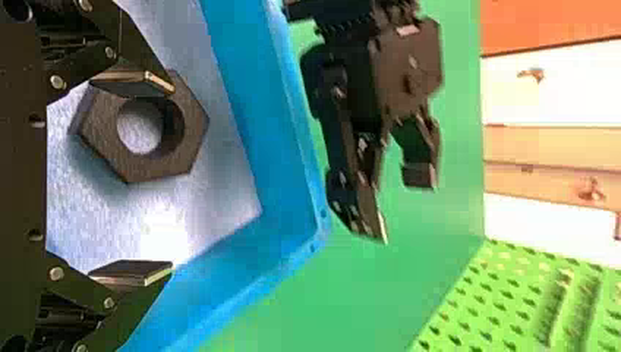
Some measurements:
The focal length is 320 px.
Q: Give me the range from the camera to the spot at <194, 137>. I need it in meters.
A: ~0.28 m
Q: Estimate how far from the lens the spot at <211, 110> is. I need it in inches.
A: ~13 in
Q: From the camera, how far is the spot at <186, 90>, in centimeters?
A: ~27 cm
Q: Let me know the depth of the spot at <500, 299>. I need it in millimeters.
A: ~791 mm
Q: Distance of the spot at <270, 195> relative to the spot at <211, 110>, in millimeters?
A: ~112 mm
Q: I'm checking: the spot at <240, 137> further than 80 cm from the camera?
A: no
